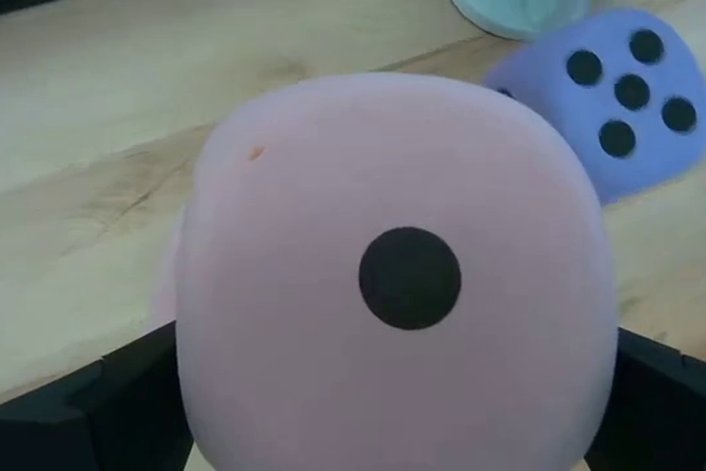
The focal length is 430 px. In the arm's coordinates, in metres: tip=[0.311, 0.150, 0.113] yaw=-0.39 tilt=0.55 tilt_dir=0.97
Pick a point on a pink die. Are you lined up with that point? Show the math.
Pink die: pixel (390, 272)
Spot straight below the gripper: (381, 313)
Error right in the picture ≈ -0.009 m (measured parallel to the ground, though from here the point appears right of the landing spot)
Error up in the picture ≈ 0.005 m
Picture right, in the arm's axes = (cos(yaw), sin(yaw)) = (cos(-0.39), sin(-0.39)) = (0.925, -0.380)
Picture up, in the arm's axes = (-sin(yaw), cos(yaw)) = (0.380, 0.925)
Move = error right × picture right + error up × picture up = -0.009 × (0.925, -0.380) + 0.005 × (0.380, 0.925) = (-0.006, 0.008) m
Goal = tip + move = (0.311, 0.150) + (-0.006, 0.008) = (0.305, 0.158) m
Distance to move = √((-0.006)² + 0.008²) = 0.010 m
Lined up (within 0.02 m)? 0.010 < 0.02, so yes
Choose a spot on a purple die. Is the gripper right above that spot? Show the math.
Purple die: pixel (608, 76)
Spot straight below the gripper: (381, 313)
Error right in the picture ≈ 0.107 m
Error up in the picture ≈ 0.098 m
Picture right, in the arm's axes = (cos(yaw), sin(yaw)) = (cos(-0.39), sin(-0.39)) = (0.925, -0.380)
Picture up, in the arm's axes = (-sin(yaw), cos(yaw)) = (0.380, 0.925)
Move = error right × picture right + error up × picture up = 0.107 × (0.925, -0.380) + 0.098 × (0.380, 0.925) = (0.136, 0.050) m
Goal = tip + move = (0.311, 0.150) + (0.136, 0.050) = (0.447, 0.200) m
Distance to move = √(0.136² + 0.050²) = 0.145 m
Lined up (within 0.02 m)? 0.145 ≥ 0.02, so no
